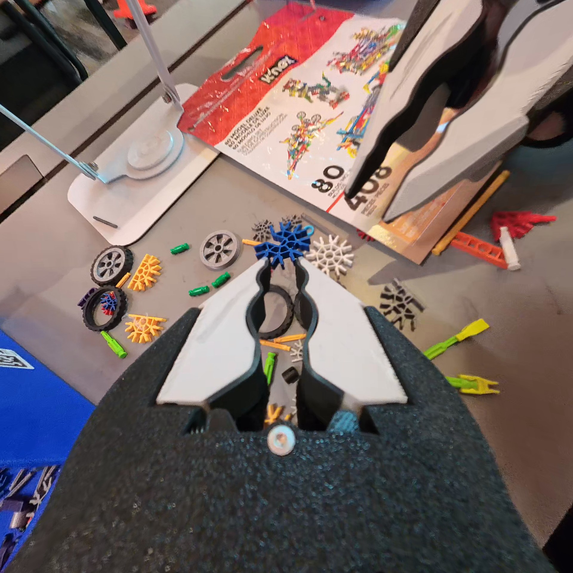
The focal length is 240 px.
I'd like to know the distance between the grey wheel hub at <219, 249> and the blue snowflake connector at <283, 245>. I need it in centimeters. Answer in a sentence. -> Measured point to point, the grey wheel hub at <219, 249> and the blue snowflake connector at <283, 245> are 9.5 cm apart.
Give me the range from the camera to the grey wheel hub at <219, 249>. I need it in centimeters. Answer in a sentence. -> The depth of the grey wheel hub at <219, 249> is 22.8 cm.
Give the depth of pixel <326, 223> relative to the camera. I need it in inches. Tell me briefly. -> The distance between the lens and pixel <326, 223> is 8.3 in.
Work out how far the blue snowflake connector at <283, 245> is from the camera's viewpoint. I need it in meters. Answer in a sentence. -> The camera sees the blue snowflake connector at <283, 245> at a depth of 0.155 m.
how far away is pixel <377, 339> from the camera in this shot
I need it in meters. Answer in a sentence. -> In this image, the depth of pixel <377, 339> is roughly 0.080 m.
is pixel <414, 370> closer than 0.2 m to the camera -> yes
